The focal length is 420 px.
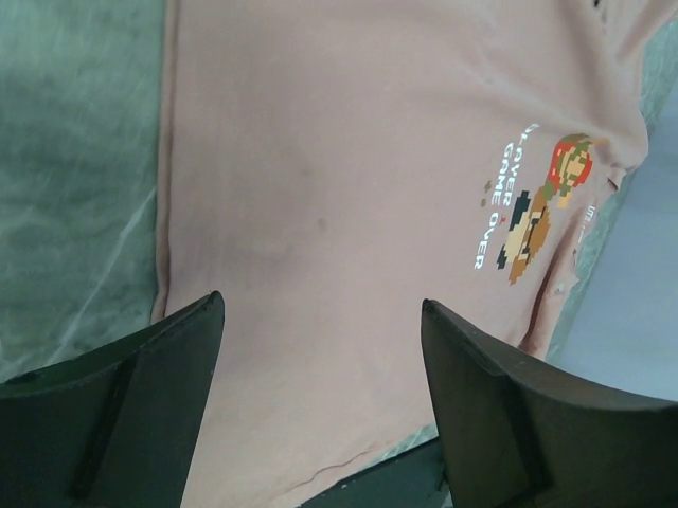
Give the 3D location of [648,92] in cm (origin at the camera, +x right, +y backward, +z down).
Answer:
(44.5, -58.6, -23.5)

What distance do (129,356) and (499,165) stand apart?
341mm

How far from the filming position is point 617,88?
49.0cm

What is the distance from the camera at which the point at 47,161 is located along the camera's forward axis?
0.141 m

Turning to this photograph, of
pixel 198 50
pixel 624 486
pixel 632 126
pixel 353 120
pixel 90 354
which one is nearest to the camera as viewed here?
pixel 624 486

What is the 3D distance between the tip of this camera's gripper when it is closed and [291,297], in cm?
9.5

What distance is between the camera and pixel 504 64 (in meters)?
0.310

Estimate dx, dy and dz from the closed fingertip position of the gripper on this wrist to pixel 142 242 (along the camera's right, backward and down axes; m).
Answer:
(-0.076, -0.023, -0.023)

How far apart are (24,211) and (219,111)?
8.2cm

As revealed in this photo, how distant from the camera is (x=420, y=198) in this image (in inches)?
11.59

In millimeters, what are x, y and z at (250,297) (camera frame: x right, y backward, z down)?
(-46, -221, 22)

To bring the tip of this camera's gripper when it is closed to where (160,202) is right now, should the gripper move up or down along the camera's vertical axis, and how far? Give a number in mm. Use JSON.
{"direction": "up", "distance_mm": 40}

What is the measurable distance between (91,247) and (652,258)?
31.93 inches

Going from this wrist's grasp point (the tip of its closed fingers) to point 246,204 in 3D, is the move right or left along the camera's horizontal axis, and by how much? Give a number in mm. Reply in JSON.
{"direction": "left", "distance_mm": 38}

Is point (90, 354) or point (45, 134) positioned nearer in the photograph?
point (90, 354)

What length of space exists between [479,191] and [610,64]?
0.261m

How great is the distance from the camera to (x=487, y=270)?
411 millimetres

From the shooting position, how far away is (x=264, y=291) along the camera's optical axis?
0.226m

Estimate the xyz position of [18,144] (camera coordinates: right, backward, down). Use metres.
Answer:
(-0.105, -0.134, -0.037)

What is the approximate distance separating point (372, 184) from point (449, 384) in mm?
165

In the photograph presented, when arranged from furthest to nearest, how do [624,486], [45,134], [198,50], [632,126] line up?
[632,126], [198,50], [45,134], [624,486]

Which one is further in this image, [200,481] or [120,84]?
[200,481]

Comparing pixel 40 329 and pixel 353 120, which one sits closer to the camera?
pixel 40 329

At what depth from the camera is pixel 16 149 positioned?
13.4 cm

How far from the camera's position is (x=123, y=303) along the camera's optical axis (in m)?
0.176

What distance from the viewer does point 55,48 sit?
0.133 m

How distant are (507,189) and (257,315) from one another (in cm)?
27.1
